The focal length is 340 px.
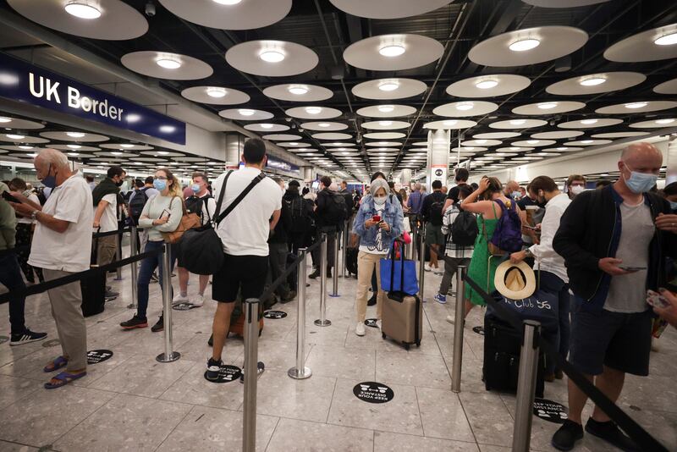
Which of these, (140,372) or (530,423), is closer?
(530,423)

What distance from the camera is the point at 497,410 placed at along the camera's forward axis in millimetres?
2561

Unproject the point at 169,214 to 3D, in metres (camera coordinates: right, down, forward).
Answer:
(-2.01, -0.14, 4.04)

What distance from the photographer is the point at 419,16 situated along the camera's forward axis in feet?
21.8

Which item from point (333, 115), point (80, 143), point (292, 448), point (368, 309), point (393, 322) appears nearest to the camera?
point (292, 448)

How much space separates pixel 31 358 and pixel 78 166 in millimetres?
23392

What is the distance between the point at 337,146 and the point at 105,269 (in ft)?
57.3

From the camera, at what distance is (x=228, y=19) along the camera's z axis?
448cm

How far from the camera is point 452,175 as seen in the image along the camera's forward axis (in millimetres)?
26953

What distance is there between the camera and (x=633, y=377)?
10.3 ft

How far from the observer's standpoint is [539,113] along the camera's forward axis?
939cm

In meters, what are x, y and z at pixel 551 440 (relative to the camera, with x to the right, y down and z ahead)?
(1.41, 1.42, 2.25)

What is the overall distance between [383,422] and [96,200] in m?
4.65

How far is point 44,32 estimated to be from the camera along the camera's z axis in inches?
220

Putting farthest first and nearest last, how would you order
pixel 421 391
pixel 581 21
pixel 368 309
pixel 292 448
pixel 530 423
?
1. pixel 581 21
2. pixel 368 309
3. pixel 421 391
4. pixel 292 448
5. pixel 530 423

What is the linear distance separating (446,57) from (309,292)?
17.9 feet

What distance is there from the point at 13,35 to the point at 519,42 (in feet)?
26.8

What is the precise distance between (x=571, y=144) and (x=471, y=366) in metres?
17.2

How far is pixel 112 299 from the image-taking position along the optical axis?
16.4 feet

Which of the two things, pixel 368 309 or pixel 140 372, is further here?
pixel 368 309

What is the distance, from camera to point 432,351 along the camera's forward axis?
3525mm

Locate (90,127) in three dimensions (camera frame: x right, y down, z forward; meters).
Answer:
(-6.98, -2.77, 9.53)

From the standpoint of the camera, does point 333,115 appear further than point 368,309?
Yes
